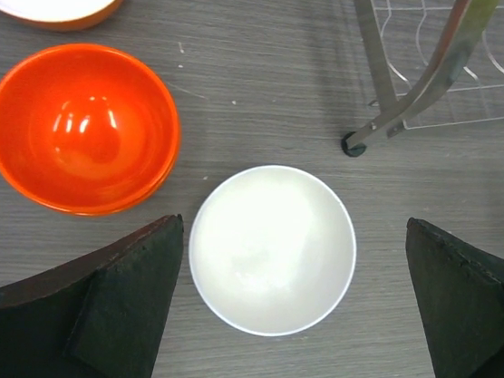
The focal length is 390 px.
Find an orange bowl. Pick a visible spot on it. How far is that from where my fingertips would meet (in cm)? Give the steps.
Where the fingertips would meet: at (293, 225), depth ≈ 14.9 cm
Orange bowl: at (82, 123), depth ≈ 27.2 cm
Ahead = object depth - fingertip depth = 27.2 - 14.9 = 12.3 cm
Right of the fingertips ≈ -14.9 cm
Down from the fingertips ≈ -5.6 cm
Distance = √(ahead² + right² + down²) = √(12.3² + (-14.9)² + (-5.6)²) = 20.1 cm
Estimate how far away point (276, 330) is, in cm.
26.1
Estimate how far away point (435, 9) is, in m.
0.423
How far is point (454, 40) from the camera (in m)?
0.206
